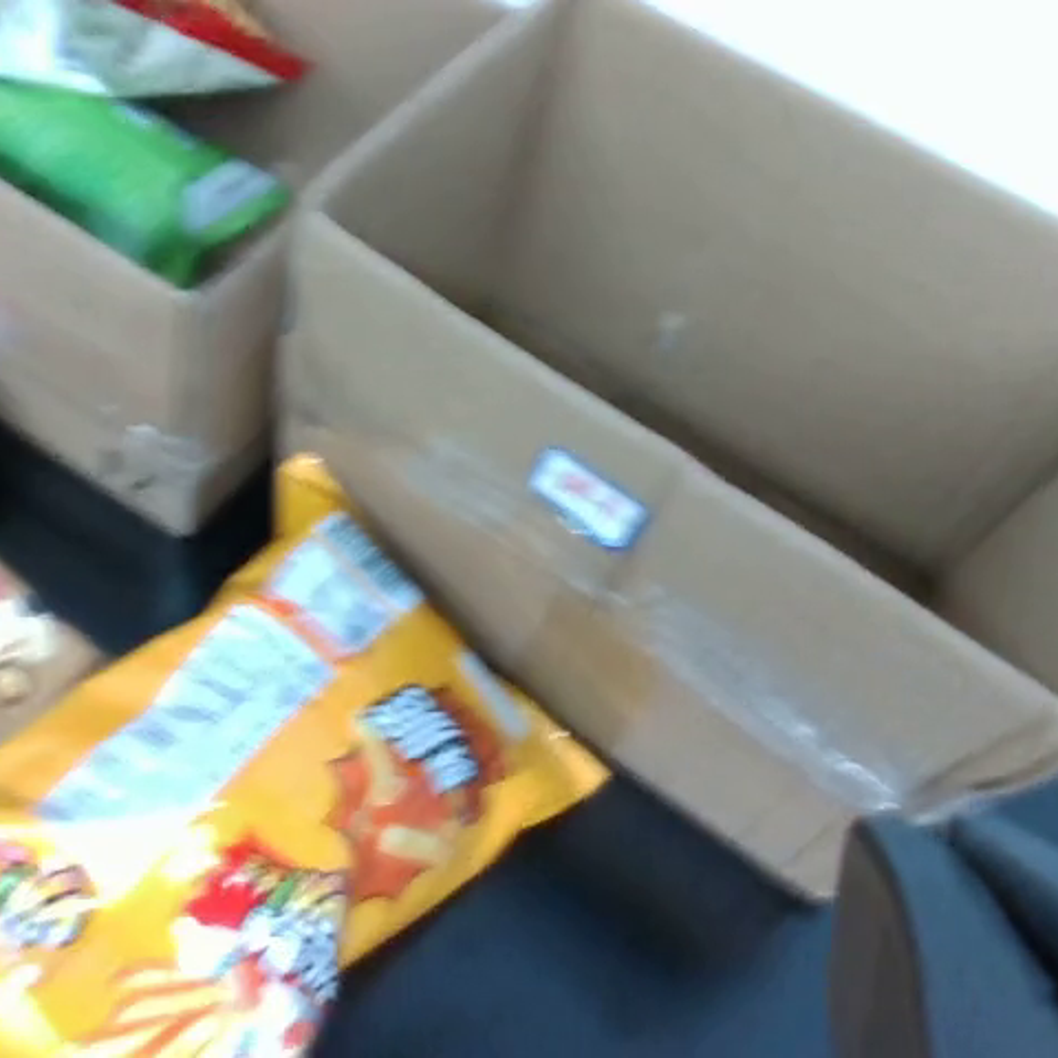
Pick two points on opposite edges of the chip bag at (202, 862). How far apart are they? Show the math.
Physical size ≈ 13.7 cm
Endpoints: (62, 706), (329, 1003)
Size in pixels = √((329 - 62)² + (1003 - 706)²) = 399 px
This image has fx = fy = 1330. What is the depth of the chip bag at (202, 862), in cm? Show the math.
Depth = focal length × physical size / size in pixels = 1330 × 13.7 / 399 = 45.7 cm
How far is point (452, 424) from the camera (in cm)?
45.8
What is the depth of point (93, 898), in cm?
41.5
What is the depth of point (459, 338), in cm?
42.8
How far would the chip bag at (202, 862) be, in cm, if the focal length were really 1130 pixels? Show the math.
Depth = focal length × physical size / size in pixels = 1130 × 13.7 / 399 = 38.8 cm
